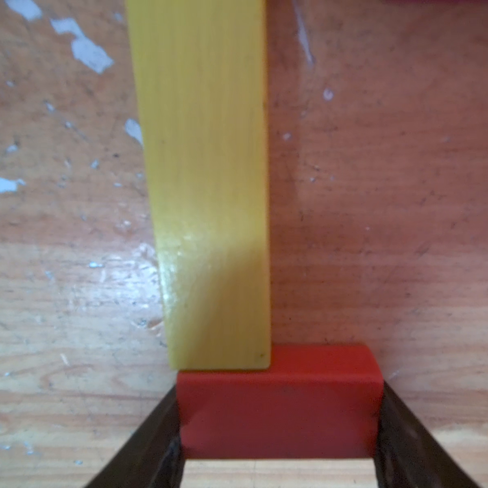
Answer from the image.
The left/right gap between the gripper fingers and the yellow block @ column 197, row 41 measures 1.8 cm left.
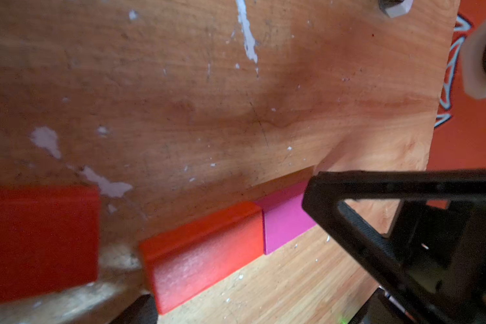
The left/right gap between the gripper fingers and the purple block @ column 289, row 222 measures 1.7 cm right.
